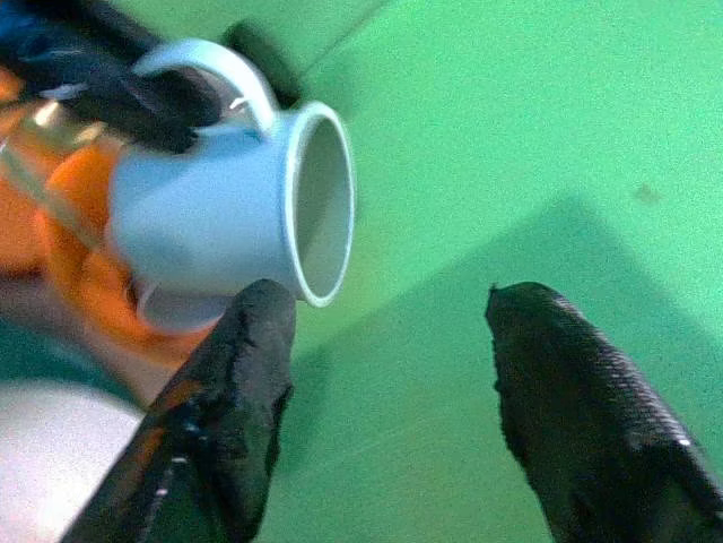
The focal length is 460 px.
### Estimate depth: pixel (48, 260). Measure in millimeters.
300 mm

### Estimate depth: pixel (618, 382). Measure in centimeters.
6.4 cm

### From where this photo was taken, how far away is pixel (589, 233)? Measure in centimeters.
24.4 cm

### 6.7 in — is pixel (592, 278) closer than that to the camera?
no

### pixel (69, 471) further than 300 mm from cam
no

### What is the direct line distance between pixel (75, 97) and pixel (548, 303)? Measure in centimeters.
14.4 cm

